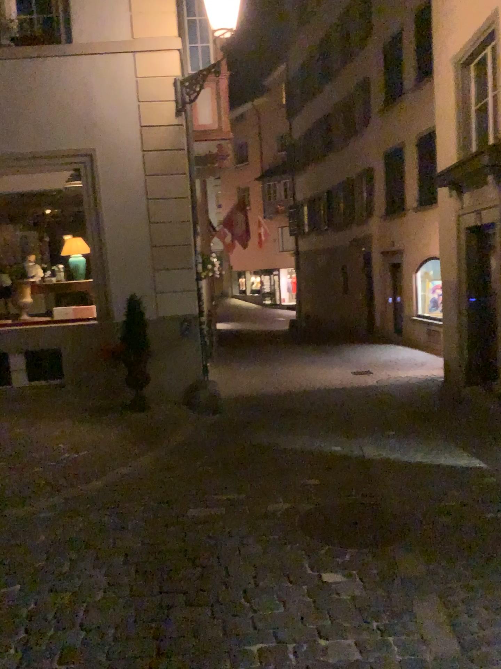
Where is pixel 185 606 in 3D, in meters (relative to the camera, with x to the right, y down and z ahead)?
(-0.31, 1.35, 2.70)

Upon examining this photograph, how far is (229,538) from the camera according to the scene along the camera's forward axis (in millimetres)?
3477

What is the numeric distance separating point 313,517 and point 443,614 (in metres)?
1.29

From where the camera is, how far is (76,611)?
2678 millimetres

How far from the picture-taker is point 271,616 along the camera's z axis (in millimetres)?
2584

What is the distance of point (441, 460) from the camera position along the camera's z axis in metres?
4.65

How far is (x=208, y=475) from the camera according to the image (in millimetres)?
4711

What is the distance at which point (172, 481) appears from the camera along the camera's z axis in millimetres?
4625

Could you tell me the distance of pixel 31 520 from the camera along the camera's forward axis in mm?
3834

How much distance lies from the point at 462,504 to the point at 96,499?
2.67m

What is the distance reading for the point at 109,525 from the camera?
3.70 metres

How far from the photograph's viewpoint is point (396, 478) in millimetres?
4449

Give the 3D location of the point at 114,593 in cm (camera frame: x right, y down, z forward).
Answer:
(-69, 136, 284)

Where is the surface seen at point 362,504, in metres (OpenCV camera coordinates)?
(0.81, 1.27, 3.99)
